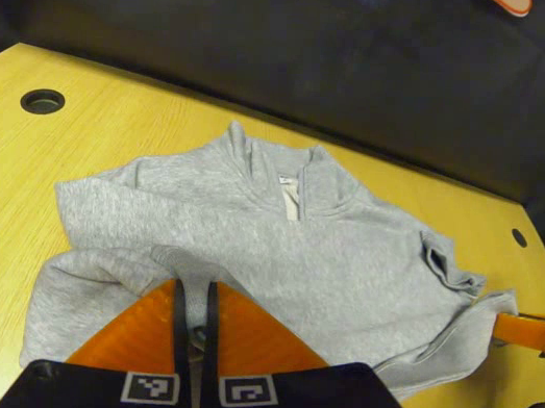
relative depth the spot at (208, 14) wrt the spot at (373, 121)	-5 inches
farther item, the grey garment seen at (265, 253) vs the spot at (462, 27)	the spot at (462, 27)
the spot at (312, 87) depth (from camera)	15 inches
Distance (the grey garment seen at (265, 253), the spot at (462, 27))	15 inches
